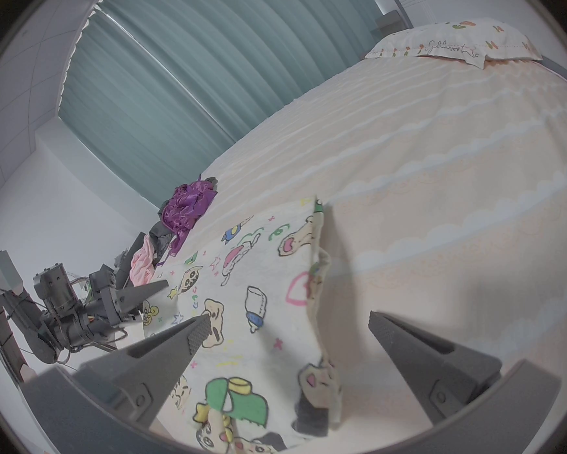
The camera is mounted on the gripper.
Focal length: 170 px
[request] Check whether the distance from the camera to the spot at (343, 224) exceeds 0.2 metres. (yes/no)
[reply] no
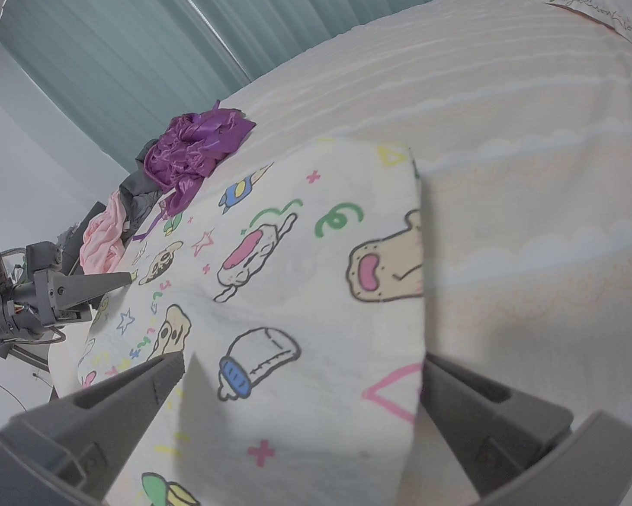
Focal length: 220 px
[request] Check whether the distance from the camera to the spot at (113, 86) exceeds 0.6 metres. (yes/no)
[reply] yes
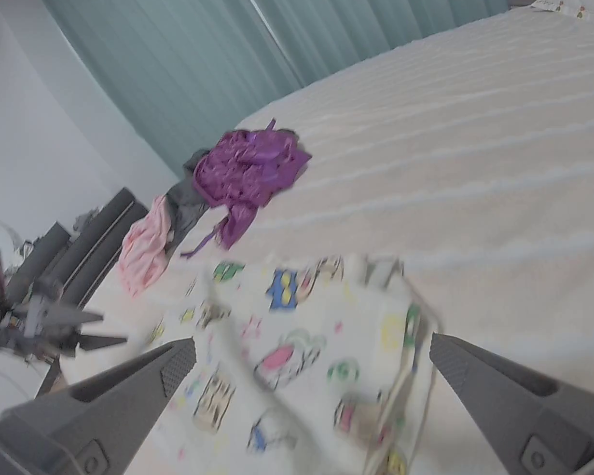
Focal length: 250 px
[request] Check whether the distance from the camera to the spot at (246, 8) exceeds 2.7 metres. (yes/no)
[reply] no
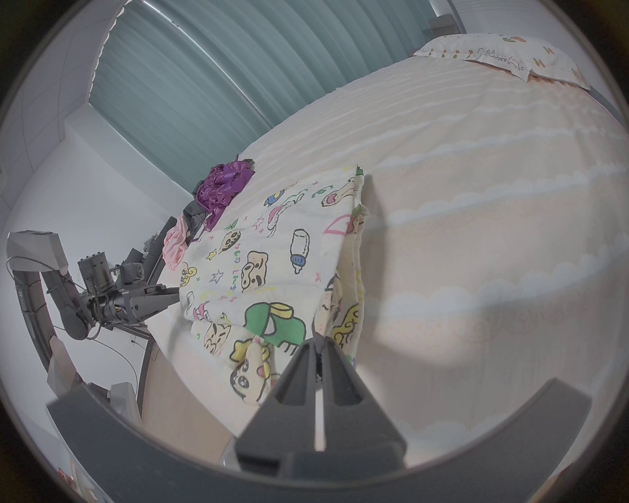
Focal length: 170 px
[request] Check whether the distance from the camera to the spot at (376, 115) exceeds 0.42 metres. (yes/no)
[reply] no
